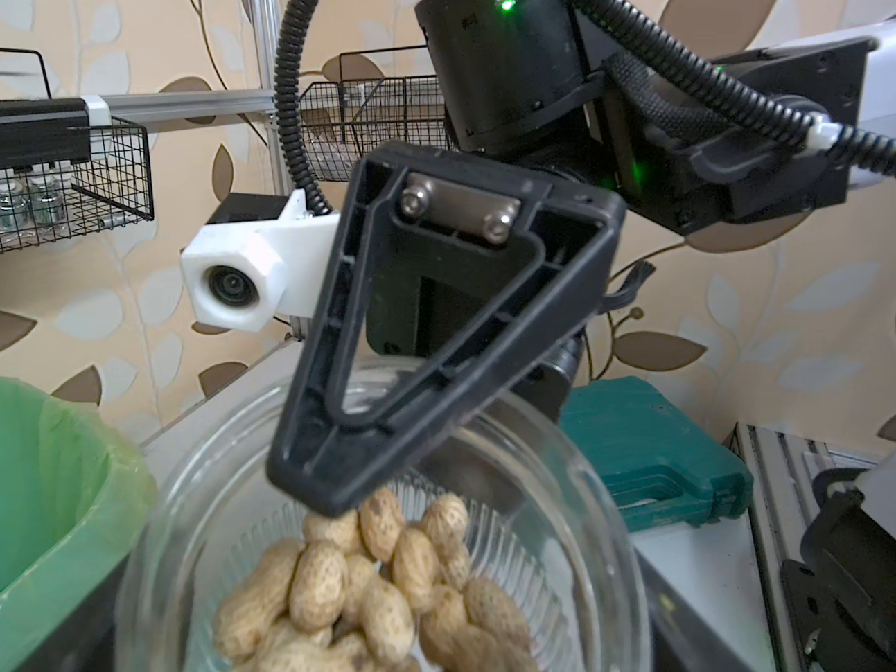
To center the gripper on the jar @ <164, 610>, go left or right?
Left
